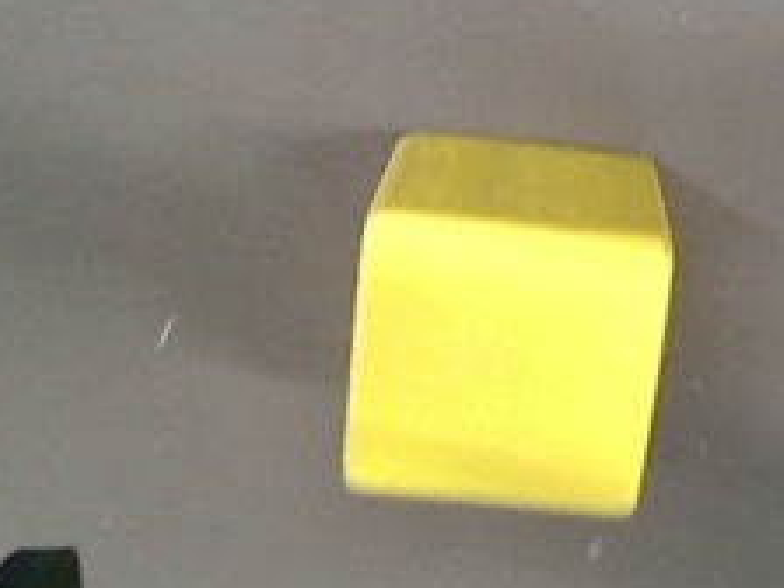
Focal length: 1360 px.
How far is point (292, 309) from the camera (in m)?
0.271
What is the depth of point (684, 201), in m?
0.265
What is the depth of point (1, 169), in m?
0.264
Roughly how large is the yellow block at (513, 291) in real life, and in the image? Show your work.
True span ≈ 6.5 cm
Opposite edges: (492, 501), (528, 146)
Apparent span = √((528 - 492)² + (501 - 146)²) = 357 px
